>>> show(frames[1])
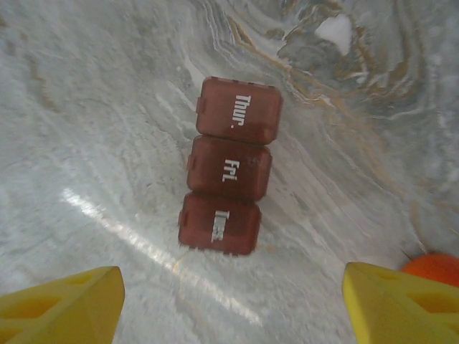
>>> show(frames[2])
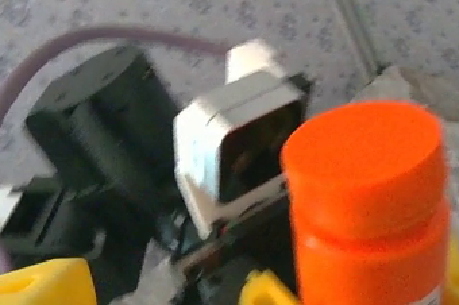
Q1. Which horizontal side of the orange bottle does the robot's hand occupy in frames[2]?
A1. Left

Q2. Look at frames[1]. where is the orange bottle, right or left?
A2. Right

